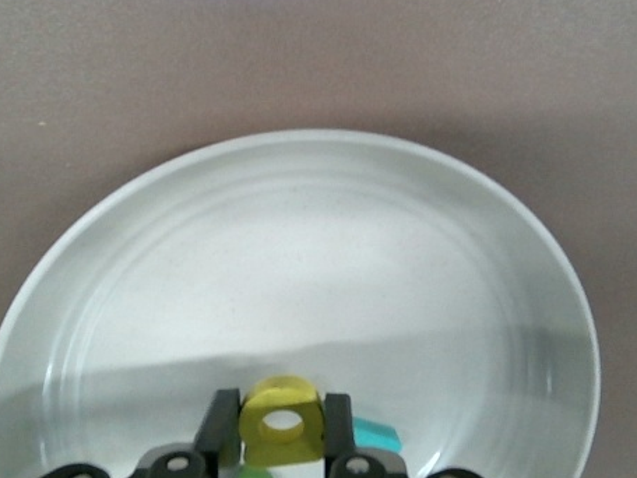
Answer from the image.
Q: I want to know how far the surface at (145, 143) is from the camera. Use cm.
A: 16.9 centimeters.
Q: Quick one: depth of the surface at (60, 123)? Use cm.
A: 16.4 centimeters.
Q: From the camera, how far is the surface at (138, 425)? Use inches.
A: 7.4 inches.
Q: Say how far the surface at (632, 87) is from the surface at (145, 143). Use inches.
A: 6.5 inches.
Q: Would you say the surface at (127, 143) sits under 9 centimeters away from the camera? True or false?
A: False.
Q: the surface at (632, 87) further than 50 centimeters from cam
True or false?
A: False.
